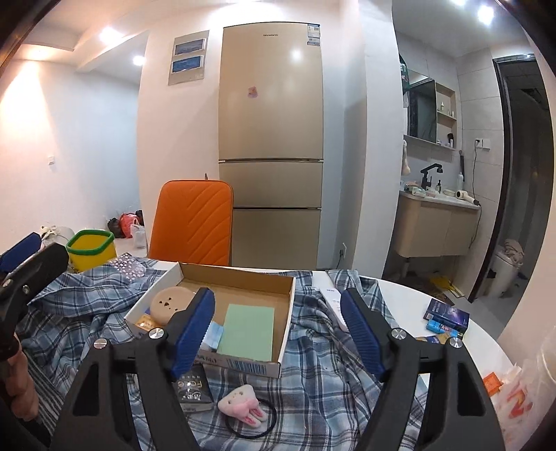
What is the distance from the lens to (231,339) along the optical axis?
24.9 centimetres

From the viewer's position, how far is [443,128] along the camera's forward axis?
1249 millimetres

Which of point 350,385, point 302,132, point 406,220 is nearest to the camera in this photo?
point 350,385

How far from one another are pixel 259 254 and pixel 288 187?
397 millimetres

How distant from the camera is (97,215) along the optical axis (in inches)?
85.11

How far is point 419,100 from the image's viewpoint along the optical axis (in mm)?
1171

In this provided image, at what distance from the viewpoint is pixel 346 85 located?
120.4 centimetres

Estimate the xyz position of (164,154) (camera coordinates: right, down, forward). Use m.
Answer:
(-0.911, -0.639, 1.449)

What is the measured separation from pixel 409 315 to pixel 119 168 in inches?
140.50

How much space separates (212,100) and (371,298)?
160.5 centimetres

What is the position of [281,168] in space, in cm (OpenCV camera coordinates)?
(2.0, -31.7, 99.8)

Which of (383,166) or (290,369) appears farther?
(383,166)

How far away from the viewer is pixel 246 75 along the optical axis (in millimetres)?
828

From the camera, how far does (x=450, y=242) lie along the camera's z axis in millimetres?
1176

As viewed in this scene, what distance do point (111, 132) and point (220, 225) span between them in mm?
3047

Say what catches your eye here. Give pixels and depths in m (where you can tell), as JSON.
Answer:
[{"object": "open cardboard box", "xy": [239, 362], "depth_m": 0.217}, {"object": "white remote", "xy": [335, 305]}, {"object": "blue plaid shirt", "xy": [323, 388], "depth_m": 0.201}, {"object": "pink plush rabbit", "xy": [243, 406], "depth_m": 0.164}, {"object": "black booklet", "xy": [193, 385], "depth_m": 0.182}]

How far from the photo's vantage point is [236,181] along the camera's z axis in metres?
1.027

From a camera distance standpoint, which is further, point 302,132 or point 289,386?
point 302,132
